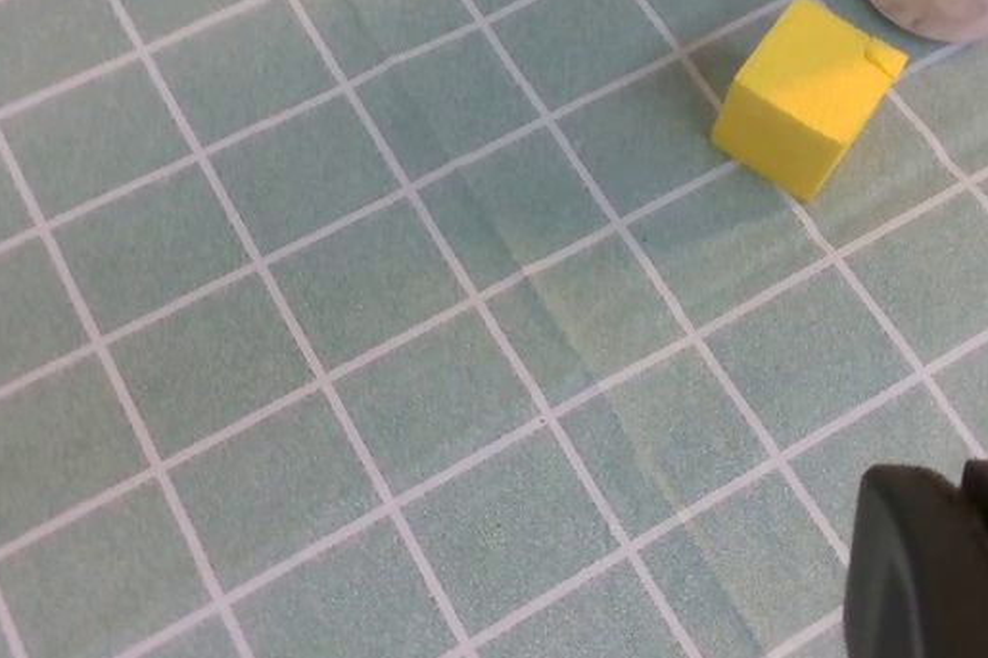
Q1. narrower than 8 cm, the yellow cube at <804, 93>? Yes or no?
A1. yes

